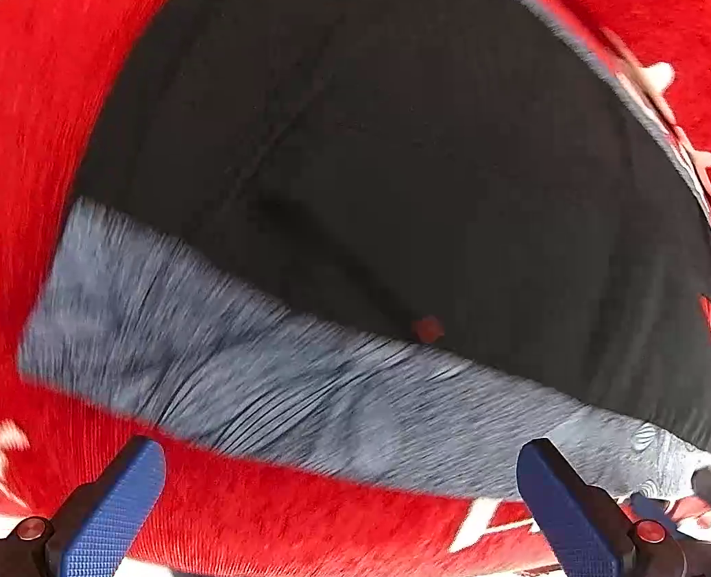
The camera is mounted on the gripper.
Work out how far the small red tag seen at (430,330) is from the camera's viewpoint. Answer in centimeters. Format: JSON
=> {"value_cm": 17}
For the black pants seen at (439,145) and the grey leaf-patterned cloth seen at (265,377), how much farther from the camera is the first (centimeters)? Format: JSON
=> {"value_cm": 4}
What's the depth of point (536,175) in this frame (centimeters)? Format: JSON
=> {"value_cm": 22}
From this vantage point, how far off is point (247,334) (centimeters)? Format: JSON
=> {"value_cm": 14}
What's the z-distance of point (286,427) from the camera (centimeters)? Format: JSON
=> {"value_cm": 15}
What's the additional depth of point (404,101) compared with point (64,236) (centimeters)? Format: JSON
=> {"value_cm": 6}
